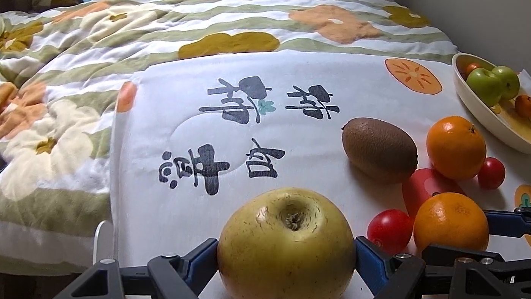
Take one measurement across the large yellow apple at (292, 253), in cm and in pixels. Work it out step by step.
Physical size ≈ 6.4 cm
Opposite edges: (218, 264), (354, 245)
Size in pixels = √((354 - 218)² + (264 - 245)²) = 137 px
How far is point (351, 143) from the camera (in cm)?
21.1
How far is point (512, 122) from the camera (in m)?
0.311
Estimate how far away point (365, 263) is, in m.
0.120
